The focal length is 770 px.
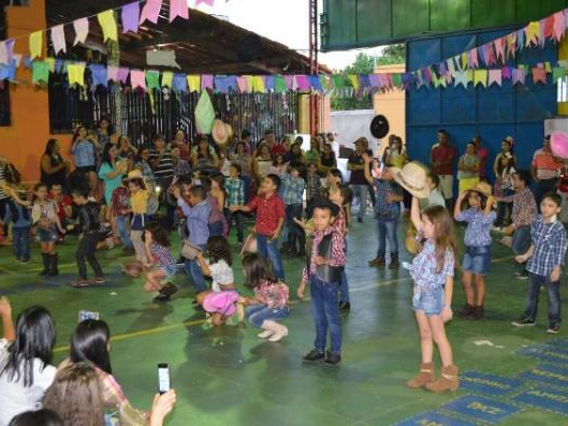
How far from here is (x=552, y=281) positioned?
8.15 m

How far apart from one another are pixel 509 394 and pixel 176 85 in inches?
408

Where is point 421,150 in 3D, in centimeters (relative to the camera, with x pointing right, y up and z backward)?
(377, 171, -2121)

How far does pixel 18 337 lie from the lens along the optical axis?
14.4ft

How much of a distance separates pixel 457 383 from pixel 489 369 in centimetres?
64

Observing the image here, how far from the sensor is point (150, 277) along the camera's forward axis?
9.79 m

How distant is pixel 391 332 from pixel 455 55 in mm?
13178

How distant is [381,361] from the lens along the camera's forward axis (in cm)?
738

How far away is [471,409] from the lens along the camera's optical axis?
6.06 metres

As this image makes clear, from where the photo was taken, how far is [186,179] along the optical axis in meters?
11.4

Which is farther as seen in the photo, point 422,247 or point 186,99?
point 186,99

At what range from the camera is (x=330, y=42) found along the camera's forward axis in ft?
76.1

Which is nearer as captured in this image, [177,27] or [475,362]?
[475,362]

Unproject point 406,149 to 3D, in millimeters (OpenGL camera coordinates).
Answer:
(3386, 1753, -21411)

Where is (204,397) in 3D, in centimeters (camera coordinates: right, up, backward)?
(-67, -155, -646)

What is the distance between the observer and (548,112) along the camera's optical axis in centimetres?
1808

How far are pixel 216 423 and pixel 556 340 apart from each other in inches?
154

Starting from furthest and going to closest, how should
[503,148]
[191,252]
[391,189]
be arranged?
[503,148], [391,189], [191,252]

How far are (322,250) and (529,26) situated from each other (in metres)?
8.54

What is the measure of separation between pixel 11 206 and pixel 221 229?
4763mm

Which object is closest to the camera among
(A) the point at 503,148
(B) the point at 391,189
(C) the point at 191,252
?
(C) the point at 191,252

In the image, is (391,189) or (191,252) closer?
(191,252)

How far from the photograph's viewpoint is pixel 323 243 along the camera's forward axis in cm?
705
